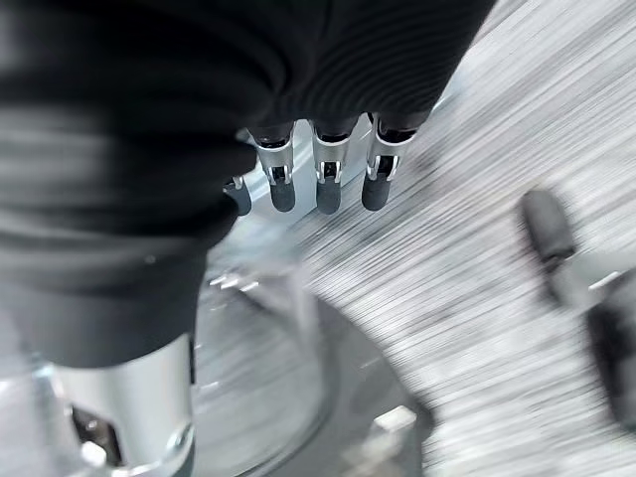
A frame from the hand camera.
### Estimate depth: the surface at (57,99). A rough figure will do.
4 cm

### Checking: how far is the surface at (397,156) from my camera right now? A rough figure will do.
16 cm

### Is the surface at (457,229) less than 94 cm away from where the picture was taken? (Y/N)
Y

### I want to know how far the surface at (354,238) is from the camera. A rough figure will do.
68 cm

